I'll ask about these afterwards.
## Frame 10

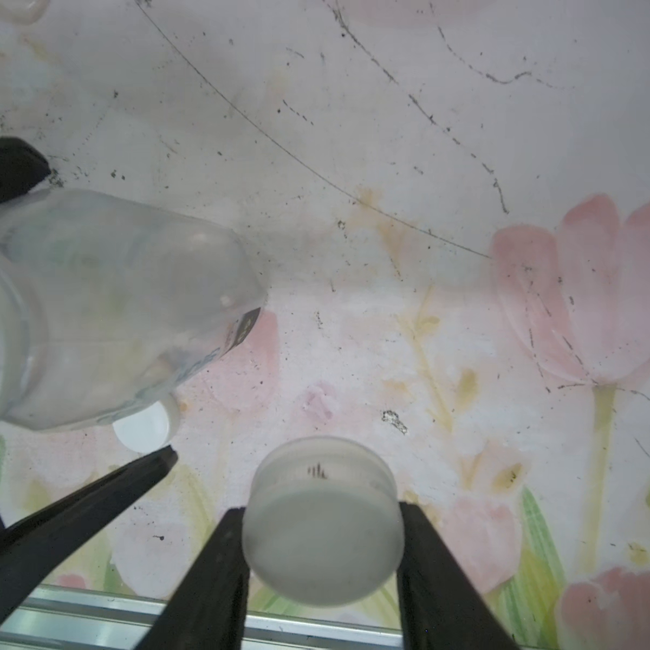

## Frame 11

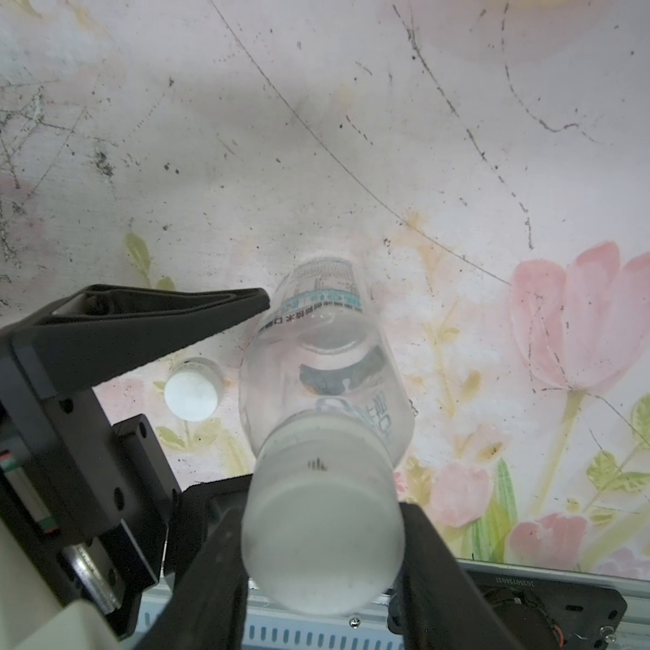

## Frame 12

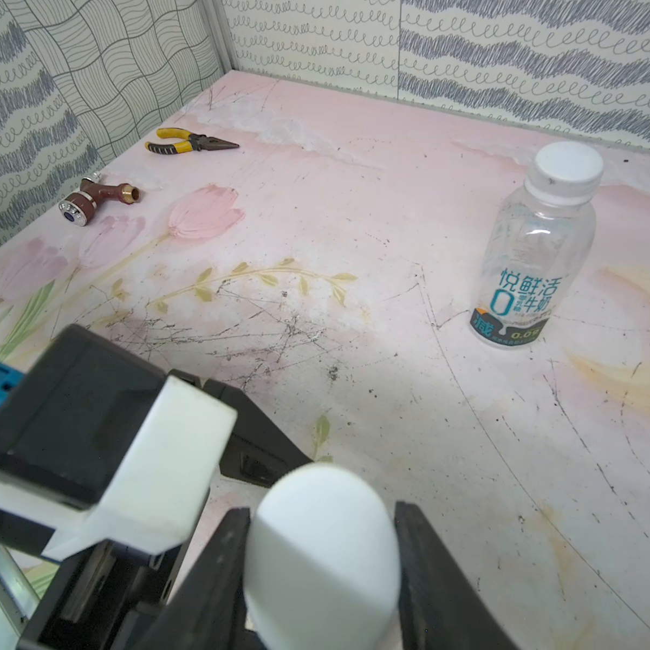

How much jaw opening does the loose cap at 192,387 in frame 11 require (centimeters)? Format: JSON {"estimate_cm": 3.9}
